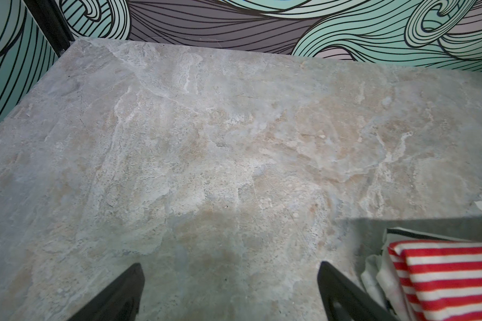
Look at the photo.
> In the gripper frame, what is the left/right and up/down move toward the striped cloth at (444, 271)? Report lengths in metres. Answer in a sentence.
In the gripper's frame, pointing the fingers straight at the striped cloth at (444, 271) calls for a shift of 0.144 m right and 0.026 m down.
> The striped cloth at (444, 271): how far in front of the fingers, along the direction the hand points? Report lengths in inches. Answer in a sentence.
The fingertips would come level with the striped cloth at (444, 271) after a forward move of 0.6 in.
